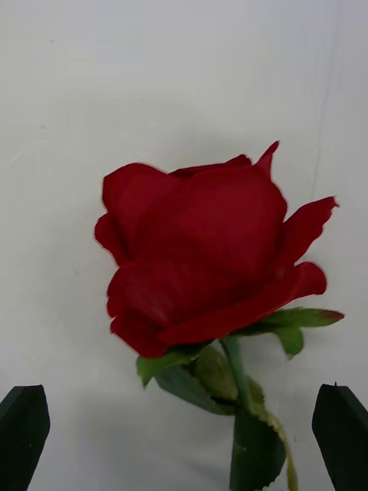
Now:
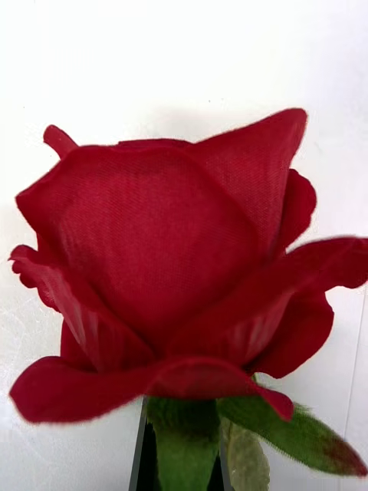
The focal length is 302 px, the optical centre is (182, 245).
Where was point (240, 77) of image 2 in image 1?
[205, 104]
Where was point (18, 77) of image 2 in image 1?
[26, 101]
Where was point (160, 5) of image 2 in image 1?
[142, 46]
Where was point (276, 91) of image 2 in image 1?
[234, 116]
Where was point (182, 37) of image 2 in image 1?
[159, 72]
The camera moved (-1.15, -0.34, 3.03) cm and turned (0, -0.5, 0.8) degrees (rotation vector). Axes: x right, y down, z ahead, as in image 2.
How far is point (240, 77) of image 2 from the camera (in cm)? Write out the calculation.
Same point in image 1: (205, 104)
Lens distortion: small
Without the rotation = (205, 104) rotated by (0, 0.5, -0.8) degrees = (206, 104)
Parallax in x = 206 - 240 = -34 px
Pixels from centre = 206 - 182 = 24 px
Depth = (focal length · move right - pixels from centre · move ahead) / parallax = (302 · (-1.15) - 24 · 3.03) / (-34) = (-347.3 - 72.72) / (-34) = -420.02 / (-34) = 12.4 cm
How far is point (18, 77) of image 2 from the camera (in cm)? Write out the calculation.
Same point in image 1: (26, 101)
Lens distortion: small
Without the rotation = (26, 101) rotated by (0, 0.5, -0.8) degrees = (27, 104)
Parallax in y = 104 - 77 = 27 px
Pixels from centre = 104 - 245 = -141 px
Depth = (focal length · move down - pixels from centre · move ahead) / parallax = (302 · (-0.34) - (-141) · 3.03) / 27 = (-102.68 - (-427.23)) / 27 = 324.55 / 27 = 12.0 cm
